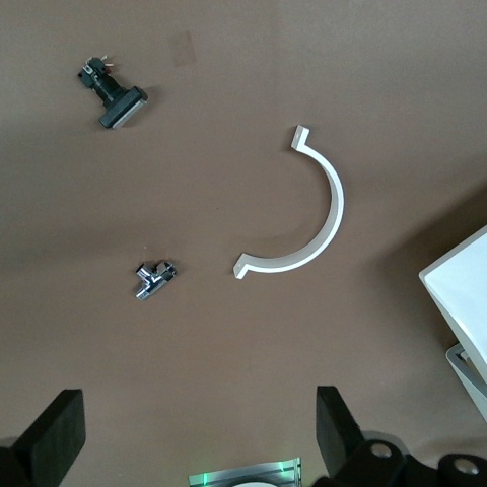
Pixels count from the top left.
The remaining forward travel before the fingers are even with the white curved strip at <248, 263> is 32.8 cm.
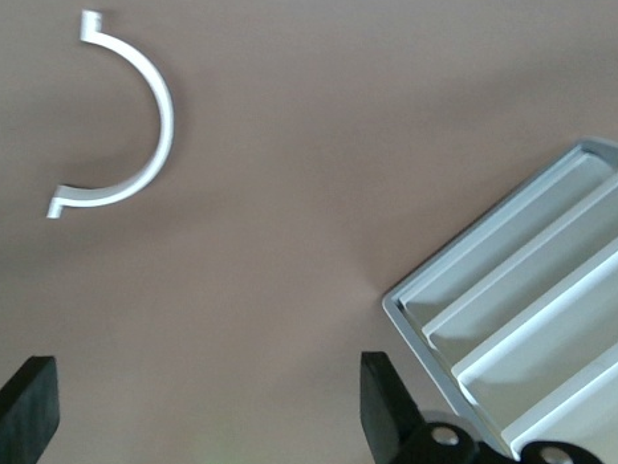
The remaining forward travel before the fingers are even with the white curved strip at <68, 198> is 32.3 cm.
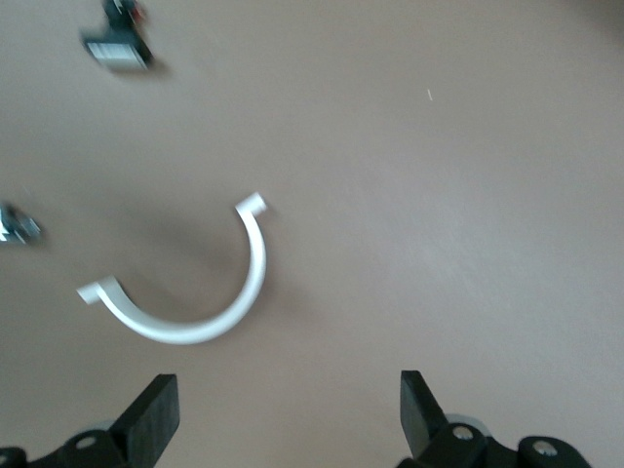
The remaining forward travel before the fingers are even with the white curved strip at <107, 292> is 19.6 cm.
